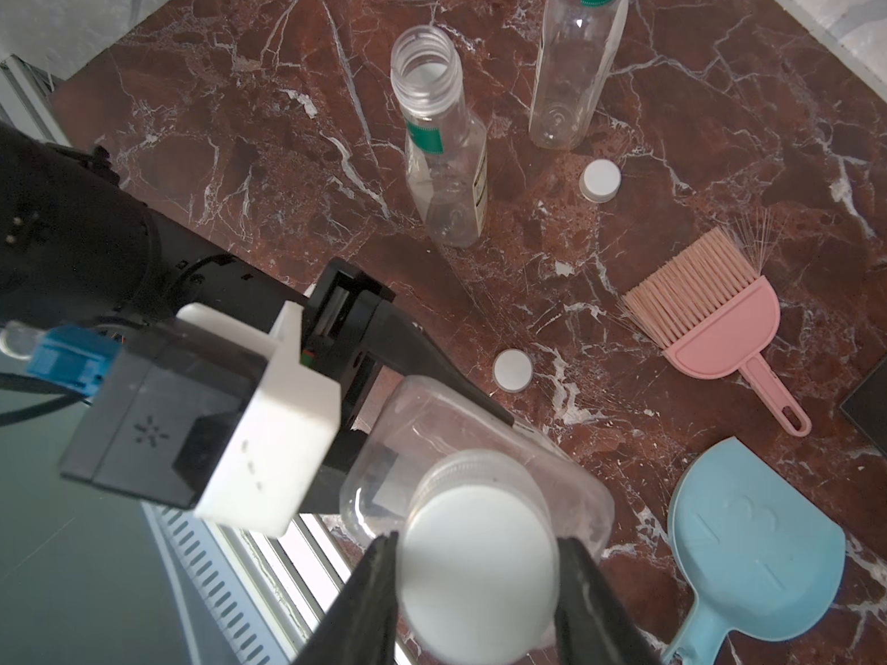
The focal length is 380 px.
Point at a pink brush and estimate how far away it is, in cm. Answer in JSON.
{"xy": [707, 308], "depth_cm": 37.8}
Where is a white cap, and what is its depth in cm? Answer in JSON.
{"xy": [601, 178], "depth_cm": 39.7}
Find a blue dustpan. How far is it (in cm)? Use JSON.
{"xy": [760, 550], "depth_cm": 35.2}
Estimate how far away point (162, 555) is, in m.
0.38
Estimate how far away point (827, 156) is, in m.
0.40
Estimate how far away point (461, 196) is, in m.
0.30
